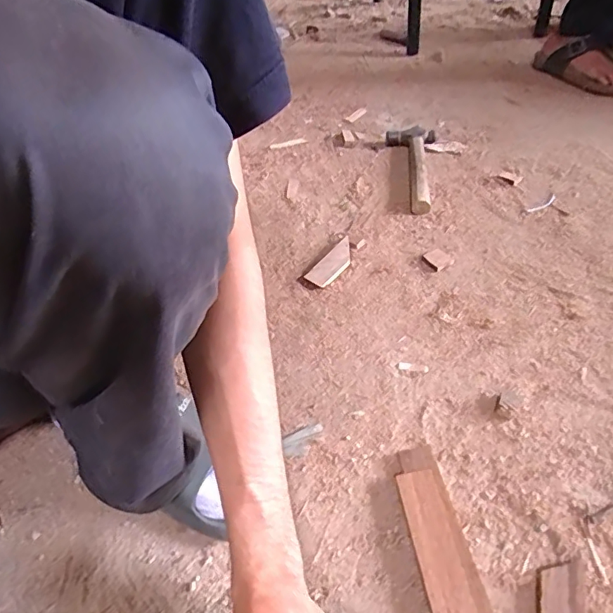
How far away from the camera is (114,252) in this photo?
0.19 m

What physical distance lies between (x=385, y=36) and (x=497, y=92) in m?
0.48

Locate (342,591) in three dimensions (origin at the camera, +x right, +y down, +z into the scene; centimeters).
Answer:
(3.2, 25.0, 44.5)

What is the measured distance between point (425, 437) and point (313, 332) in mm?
205

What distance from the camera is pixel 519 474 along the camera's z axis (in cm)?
50.7

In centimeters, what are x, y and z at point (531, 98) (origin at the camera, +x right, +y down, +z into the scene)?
(47.8, -44.0, 108.2)

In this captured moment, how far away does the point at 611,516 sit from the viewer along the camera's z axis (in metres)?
0.47

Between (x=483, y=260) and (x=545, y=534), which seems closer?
(x=545, y=534)

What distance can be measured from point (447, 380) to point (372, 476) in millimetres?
154

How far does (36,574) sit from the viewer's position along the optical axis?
47.6 centimetres

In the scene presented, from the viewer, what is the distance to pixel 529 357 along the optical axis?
0.61 metres

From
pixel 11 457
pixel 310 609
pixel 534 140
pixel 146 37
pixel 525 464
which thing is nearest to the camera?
pixel 146 37

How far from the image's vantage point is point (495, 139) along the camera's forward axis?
3.255 feet

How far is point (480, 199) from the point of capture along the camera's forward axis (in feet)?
2.79

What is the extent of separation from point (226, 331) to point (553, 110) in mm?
962

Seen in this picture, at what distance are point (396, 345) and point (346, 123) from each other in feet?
2.05

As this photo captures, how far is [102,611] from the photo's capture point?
45.0cm

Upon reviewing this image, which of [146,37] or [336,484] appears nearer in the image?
[146,37]

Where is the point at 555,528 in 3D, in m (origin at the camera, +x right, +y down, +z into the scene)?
(0.228, 0.203, 0.467)

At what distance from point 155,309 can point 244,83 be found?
0.14 meters

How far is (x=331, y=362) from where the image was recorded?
0.63 metres

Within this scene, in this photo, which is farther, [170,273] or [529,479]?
[529,479]

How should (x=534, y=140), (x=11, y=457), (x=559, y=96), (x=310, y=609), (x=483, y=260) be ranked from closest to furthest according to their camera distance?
1. (x=310, y=609)
2. (x=11, y=457)
3. (x=483, y=260)
4. (x=534, y=140)
5. (x=559, y=96)
